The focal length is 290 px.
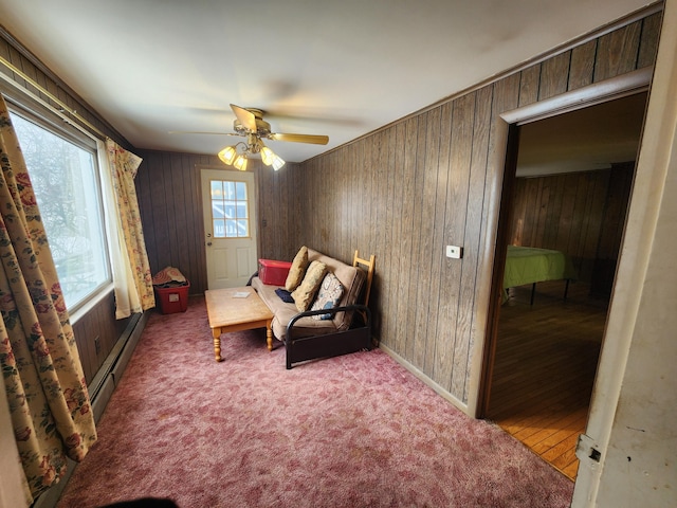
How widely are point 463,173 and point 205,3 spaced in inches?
65.0

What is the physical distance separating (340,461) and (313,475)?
0.55 ft

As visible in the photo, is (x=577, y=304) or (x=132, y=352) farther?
(x=577, y=304)

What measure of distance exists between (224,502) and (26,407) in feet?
3.09

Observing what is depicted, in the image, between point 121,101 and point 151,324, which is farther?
point 151,324

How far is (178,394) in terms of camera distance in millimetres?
2176

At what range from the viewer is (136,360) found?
8.66 ft

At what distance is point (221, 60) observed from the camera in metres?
1.57

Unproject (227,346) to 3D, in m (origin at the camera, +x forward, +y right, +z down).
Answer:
(2.93, -1.14, 0.95)

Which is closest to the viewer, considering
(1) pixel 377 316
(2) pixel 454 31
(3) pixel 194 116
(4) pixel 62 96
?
(2) pixel 454 31

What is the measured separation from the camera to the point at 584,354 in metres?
2.86

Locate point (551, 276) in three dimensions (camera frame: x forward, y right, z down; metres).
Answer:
(4.41, 3.30, 0.35)

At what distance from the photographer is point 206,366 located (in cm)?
255

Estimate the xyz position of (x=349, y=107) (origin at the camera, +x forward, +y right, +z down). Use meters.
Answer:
(2.22, 0.09, -1.14)

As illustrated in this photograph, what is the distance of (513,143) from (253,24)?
1524 mm

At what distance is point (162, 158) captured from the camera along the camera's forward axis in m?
4.07

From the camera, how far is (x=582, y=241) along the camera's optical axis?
207 inches

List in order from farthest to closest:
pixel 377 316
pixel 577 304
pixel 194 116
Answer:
pixel 577 304, pixel 377 316, pixel 194 116

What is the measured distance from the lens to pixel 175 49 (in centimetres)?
146

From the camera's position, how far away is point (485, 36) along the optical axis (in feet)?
4.33

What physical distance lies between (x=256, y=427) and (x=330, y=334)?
1.01 meters

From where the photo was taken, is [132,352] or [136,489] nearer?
[136,489]

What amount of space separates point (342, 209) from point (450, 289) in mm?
1791
